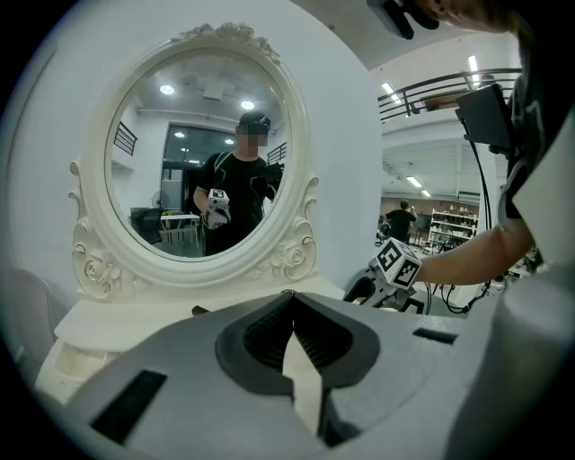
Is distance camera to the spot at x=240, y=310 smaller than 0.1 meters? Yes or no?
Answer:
Yes
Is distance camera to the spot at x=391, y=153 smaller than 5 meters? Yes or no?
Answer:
Yes
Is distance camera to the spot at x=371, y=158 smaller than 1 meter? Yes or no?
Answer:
Yes
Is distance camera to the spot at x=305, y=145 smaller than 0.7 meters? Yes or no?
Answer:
Yes
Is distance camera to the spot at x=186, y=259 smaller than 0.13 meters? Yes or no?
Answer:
No
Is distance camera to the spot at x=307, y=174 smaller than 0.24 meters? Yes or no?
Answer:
No
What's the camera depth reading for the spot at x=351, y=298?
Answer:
0.31 meters from the camera.
